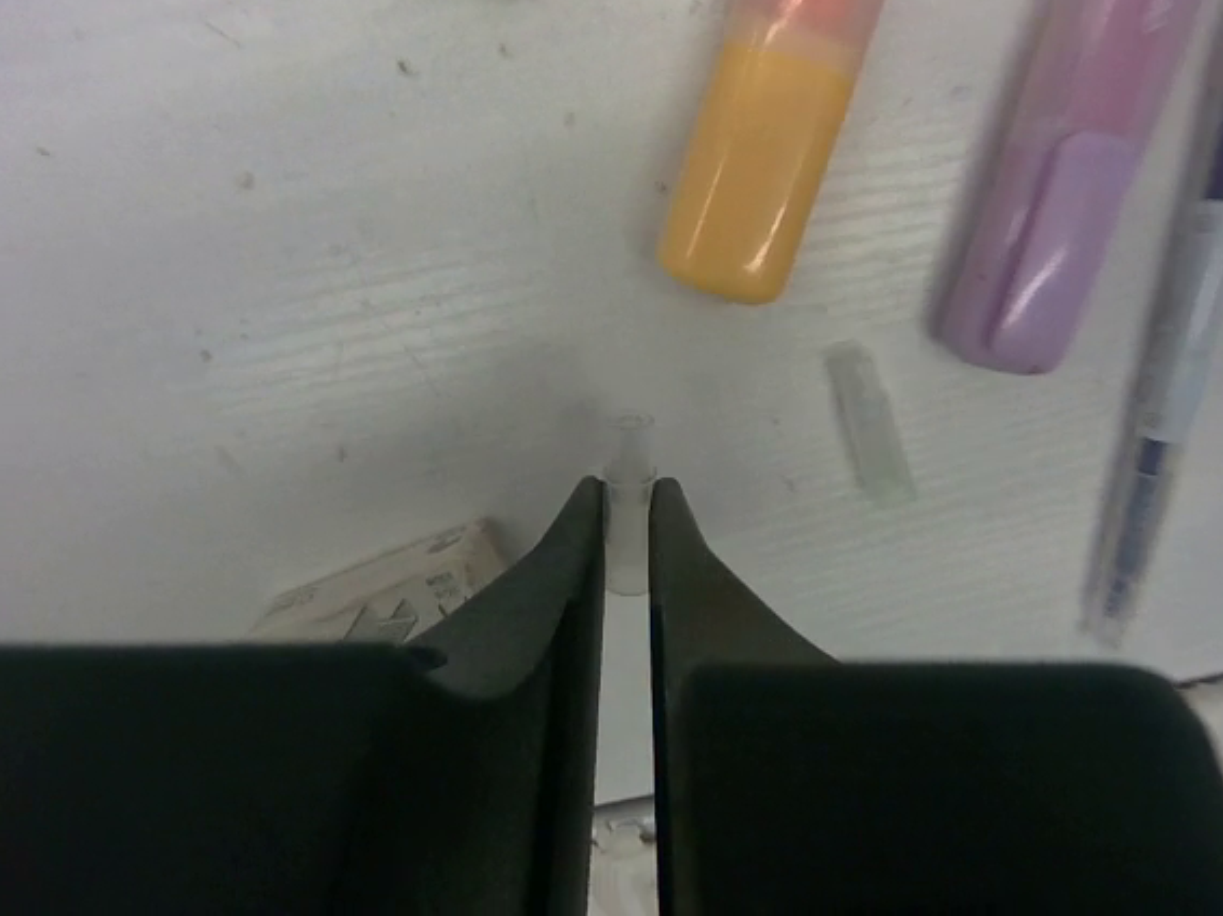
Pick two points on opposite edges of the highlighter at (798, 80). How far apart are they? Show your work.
Real size ≈ 2.3 cm
Edge pixels: (719, 54), (851, 98)
Size in pixels = √((851 − 719)² + (98 − 54)²) = 139 px
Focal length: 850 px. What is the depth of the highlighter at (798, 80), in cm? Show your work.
Distance = focal length × real size / size in pixels = 850 × 2.3 / 139 = 14.1 cm
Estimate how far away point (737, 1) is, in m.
0.138
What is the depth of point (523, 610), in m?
0.096
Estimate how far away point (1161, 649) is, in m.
0.198
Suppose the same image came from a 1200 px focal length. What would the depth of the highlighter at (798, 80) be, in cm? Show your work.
Distance = focal length × real size / size in pixels = 1200 × 2.3 / 139 = 19.9 cm
